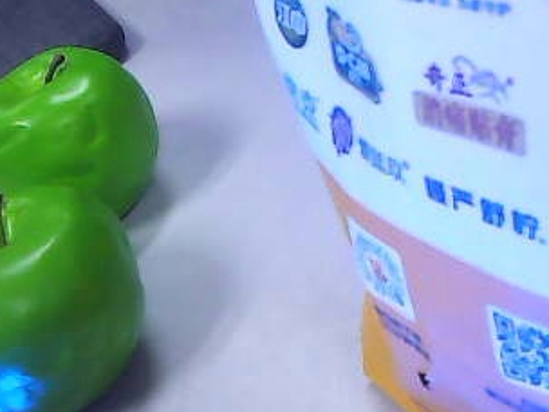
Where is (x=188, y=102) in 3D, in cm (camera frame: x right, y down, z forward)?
(-4.7, -5.7, 44.6)

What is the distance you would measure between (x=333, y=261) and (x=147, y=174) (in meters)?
0.100

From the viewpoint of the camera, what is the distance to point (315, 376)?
279mm

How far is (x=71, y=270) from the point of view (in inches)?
10.32

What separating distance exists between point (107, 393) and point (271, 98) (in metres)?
0.186

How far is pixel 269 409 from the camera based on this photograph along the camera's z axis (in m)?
0.274

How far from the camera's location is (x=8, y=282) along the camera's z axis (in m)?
0.255

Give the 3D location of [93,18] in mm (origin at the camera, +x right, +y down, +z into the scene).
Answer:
(-114, -118, 510)

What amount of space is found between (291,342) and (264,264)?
4.4 centimetres

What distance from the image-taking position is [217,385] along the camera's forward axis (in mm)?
287

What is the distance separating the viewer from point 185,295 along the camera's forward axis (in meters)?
0.326

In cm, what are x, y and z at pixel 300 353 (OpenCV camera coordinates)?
(0.9, 5.1, 28.8)

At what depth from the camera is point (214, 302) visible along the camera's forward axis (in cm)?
31.9

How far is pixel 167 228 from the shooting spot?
1.189 ft

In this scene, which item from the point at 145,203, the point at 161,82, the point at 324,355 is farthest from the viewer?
the point at 161,82

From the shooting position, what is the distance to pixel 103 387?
282mm

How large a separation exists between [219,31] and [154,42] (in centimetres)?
4.4

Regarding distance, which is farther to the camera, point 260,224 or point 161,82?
point 161,82

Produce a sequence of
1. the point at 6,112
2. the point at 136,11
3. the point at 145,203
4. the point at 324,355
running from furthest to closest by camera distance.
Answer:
the point at 136,11, the point at 145,203, the point at 6,112, the point at 324,355

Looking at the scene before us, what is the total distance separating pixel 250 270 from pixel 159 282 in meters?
0.038

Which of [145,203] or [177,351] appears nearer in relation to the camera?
[177,351]

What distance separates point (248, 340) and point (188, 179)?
0.111 metres

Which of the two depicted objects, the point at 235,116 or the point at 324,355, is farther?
the point at 235,116
